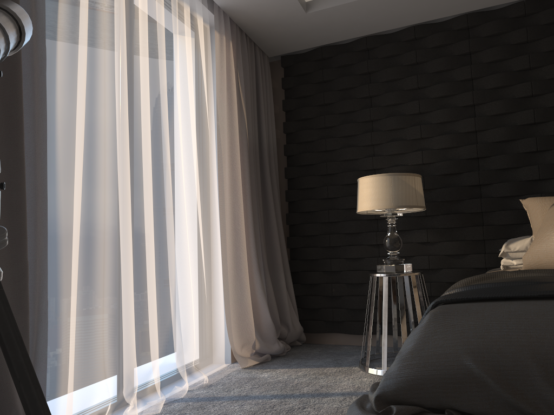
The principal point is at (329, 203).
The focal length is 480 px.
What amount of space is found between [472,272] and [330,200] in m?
1.25

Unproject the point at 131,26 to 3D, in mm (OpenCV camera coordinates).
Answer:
(-997, -890, 2403)

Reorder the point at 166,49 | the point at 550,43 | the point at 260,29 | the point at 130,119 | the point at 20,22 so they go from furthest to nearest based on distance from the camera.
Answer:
the point at 260,29, the point at 550,43, the point at 166,49, the point at 130,119, the point at 20,22

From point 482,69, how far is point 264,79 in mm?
1776

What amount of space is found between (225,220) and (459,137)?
1.80m

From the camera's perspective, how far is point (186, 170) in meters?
2.88

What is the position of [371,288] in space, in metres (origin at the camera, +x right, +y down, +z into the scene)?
(0.29, 0.58, 3.24)

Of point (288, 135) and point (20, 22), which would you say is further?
point (288, 135)

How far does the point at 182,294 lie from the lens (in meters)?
2.73

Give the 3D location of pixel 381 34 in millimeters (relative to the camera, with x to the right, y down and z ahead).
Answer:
(433, -1390, 3923)

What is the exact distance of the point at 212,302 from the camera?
3.09 m

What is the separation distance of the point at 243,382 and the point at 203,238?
92cm

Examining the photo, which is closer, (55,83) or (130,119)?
(55,83)

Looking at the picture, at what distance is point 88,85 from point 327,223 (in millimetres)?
2209

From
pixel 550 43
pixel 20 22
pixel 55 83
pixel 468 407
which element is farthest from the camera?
pixel 550 43

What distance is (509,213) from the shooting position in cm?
334

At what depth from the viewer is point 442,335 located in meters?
1.42

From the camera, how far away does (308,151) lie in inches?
160

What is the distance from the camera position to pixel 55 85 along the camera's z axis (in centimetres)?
194

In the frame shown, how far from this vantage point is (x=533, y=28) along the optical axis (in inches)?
133

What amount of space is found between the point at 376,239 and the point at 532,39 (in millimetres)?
1828

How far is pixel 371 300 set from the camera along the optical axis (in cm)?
325

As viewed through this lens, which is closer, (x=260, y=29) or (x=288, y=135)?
(x=260, y=29)
